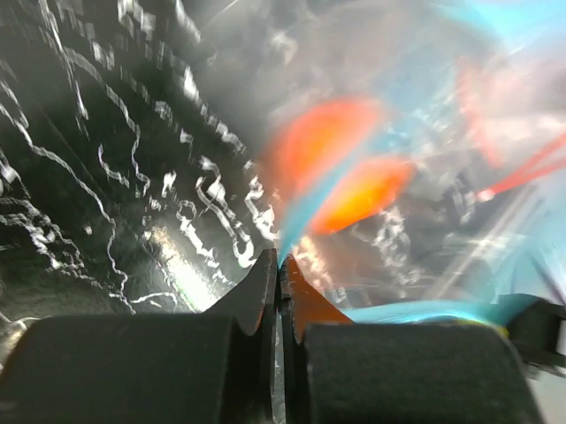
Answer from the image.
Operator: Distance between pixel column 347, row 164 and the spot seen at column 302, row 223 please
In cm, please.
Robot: Approx. 9.5 cm.
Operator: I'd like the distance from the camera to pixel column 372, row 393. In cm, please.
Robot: Approx. 3.0 cm.
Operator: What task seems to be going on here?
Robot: The gripper seems to be handling a see-through pouch with light blue edging.
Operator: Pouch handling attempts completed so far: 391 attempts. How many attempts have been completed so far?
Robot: So far, 391 attempts have been completed.
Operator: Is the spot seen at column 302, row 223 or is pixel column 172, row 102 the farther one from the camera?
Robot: The spot seen at column 302, row 223.
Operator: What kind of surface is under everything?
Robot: A shiny black surface with white marble-like veins
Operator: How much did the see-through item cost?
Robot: Can't tell from the photo
